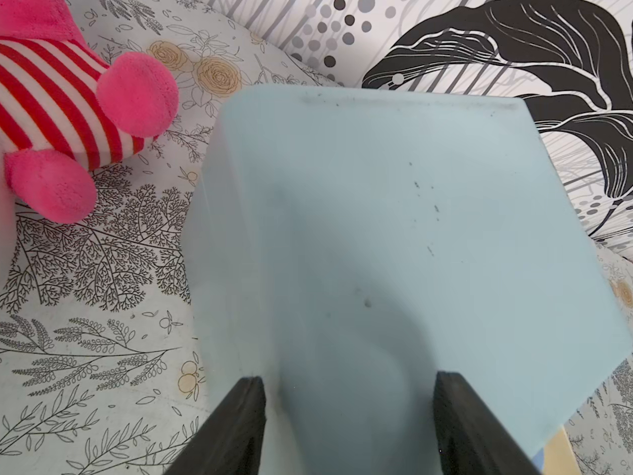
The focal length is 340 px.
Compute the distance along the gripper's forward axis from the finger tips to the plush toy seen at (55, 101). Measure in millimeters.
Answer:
108 mm.
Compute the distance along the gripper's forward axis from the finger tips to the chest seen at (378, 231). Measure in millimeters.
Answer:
29 mm.
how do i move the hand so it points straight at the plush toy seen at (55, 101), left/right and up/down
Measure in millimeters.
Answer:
Left: 144 mm, then up: 51 mm.
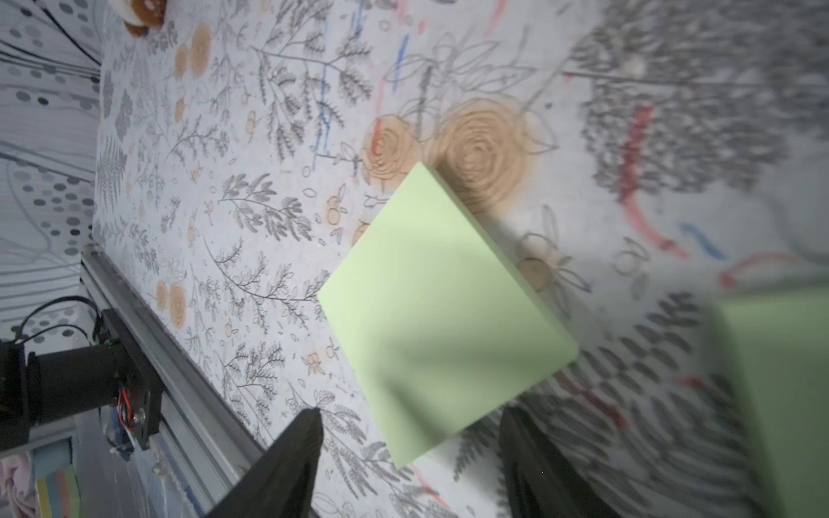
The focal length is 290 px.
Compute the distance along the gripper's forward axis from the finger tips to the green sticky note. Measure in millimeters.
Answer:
16 mm.
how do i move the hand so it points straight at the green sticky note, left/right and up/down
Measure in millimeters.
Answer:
Right: 10 mm, then up: 31 mm.
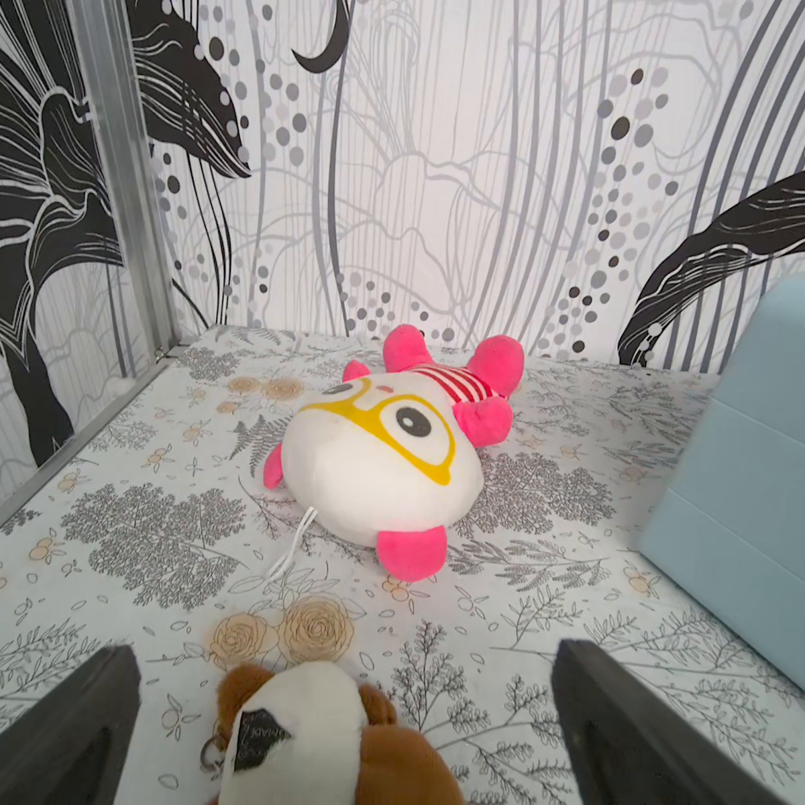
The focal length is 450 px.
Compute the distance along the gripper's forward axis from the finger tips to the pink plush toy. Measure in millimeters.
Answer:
148 mm.
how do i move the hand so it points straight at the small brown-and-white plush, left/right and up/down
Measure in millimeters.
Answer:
Left: 15 mm, then down: 93 mm.
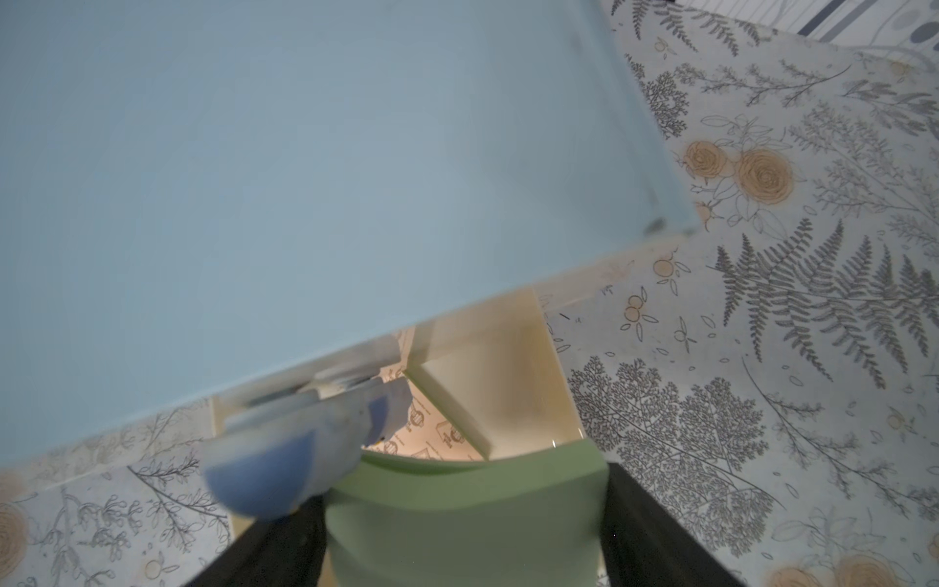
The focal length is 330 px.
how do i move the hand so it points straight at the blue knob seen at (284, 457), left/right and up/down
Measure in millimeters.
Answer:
Left: 32 mm, then up: 38 mm.
